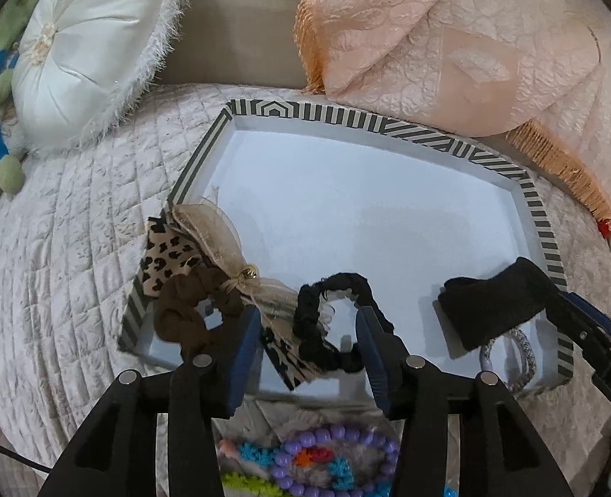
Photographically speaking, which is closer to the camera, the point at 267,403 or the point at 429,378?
the point at 429,378

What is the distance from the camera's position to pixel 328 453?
11.3 centimetres

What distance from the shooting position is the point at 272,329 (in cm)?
13.4

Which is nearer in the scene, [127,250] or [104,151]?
[127,250]

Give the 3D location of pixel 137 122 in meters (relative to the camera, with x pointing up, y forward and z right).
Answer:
(0.164, 0.255, -0.217)

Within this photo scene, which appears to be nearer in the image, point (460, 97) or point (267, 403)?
point (267, 403)

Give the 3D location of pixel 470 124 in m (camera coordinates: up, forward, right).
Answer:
(0.156, 0.249, 0.206)

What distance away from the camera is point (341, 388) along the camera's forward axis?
0.138m

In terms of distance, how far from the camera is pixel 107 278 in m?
0.163

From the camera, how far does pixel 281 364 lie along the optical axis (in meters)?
0.138

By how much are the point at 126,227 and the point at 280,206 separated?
138mm

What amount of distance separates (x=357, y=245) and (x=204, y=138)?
145mm

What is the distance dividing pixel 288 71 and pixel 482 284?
347 millimetres

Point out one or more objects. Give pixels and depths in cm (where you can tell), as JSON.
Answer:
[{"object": "tray", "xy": [352, 122], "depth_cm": 21.7}, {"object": "round white satin cushion", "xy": [84, 56]}, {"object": "peach fringed throw", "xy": [457, 53], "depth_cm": 19.4}]

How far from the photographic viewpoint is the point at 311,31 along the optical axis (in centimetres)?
20.6

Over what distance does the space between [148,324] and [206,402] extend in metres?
0.101

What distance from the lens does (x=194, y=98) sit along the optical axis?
0.290 meters

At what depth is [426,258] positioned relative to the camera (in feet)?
0.598
